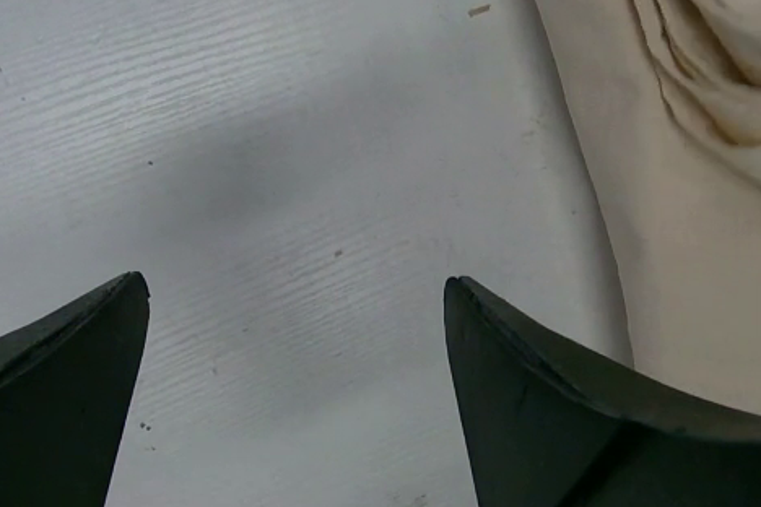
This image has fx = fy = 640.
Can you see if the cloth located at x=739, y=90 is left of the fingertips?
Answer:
no
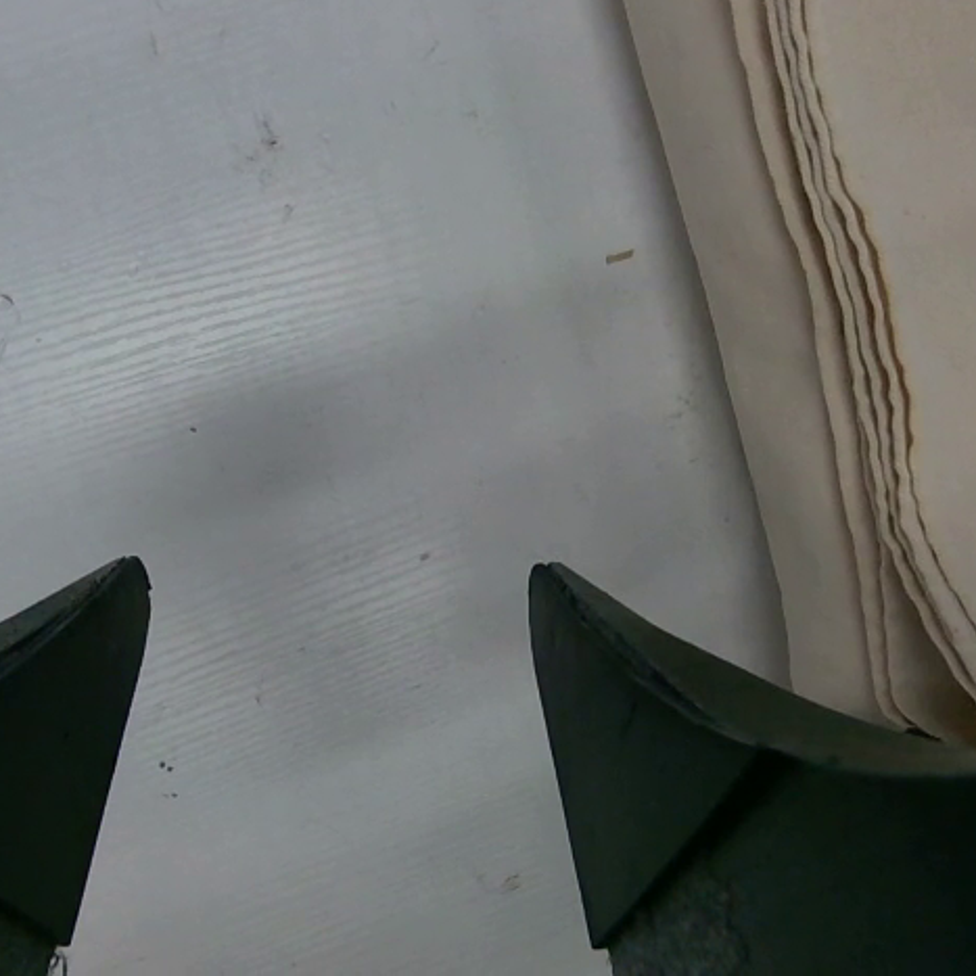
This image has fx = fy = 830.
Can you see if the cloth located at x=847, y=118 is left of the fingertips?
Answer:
no
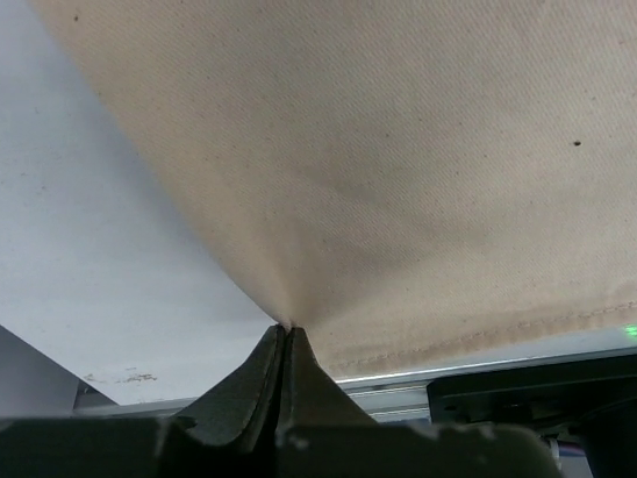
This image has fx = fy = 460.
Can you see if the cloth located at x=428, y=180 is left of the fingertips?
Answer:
no
